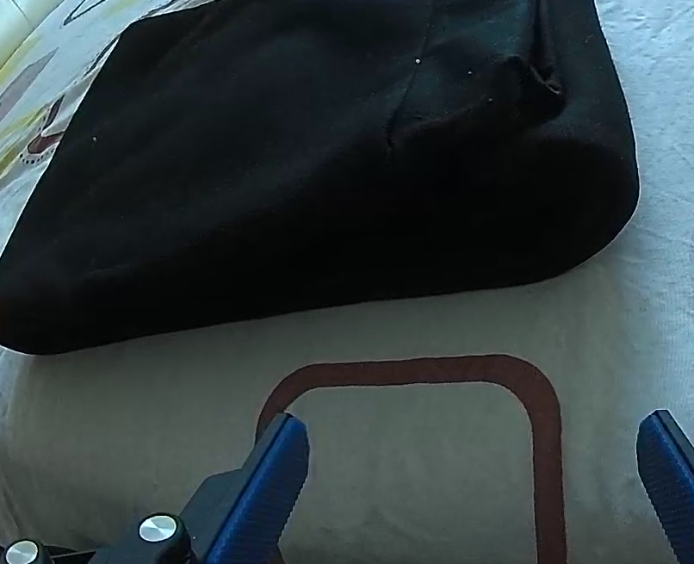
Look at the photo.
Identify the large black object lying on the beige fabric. It is a folded piece of black cloth, likely a garment.
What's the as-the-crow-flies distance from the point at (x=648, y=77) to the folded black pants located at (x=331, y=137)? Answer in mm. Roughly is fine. 130 millimetres
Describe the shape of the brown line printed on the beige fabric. It looks like part of a rectangle with rounded corners.
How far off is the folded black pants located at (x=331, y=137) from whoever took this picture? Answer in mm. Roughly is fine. 153 millimetres
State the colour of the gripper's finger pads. Dark blue
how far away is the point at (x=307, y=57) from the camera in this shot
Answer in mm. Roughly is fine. 190 millimetres
